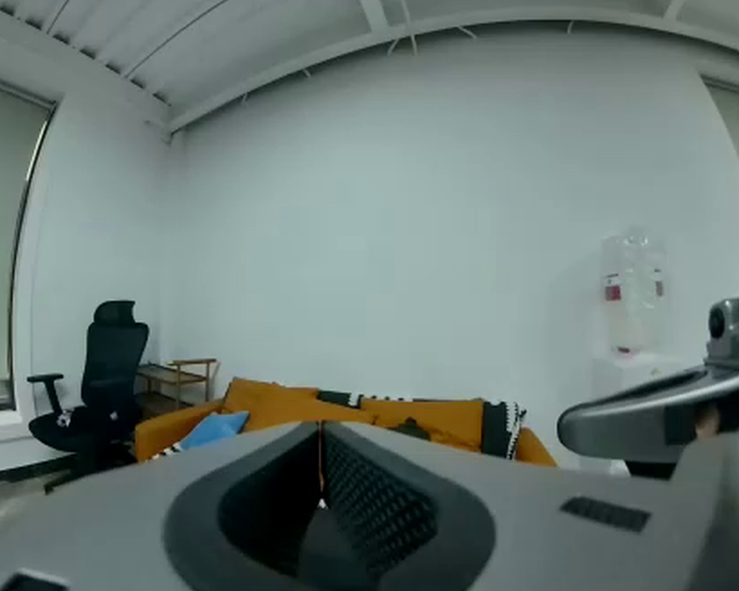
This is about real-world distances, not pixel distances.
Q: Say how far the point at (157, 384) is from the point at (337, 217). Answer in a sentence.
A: Measured in 3D, the distance from the point at (157, 384) to the point at (337, 217) is 1.78 m.
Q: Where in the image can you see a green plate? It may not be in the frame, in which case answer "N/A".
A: N/A
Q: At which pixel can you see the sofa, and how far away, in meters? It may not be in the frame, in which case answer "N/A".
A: (274, 408), 1.14 m
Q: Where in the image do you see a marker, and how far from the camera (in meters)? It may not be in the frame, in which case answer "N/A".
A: N/A
